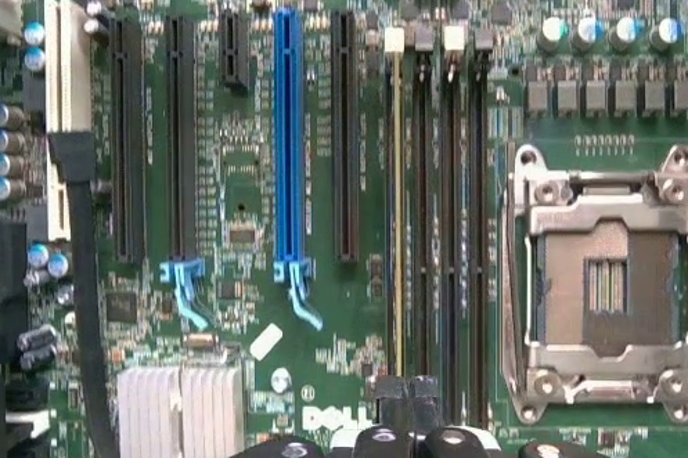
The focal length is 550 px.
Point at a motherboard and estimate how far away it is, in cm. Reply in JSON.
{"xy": [421, 152], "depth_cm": 20.1}
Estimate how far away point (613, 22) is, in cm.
20.0
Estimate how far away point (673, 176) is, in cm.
19.6
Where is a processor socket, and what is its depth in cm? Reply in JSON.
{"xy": [607, 309], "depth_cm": 19.9}
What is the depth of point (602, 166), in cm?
20.1
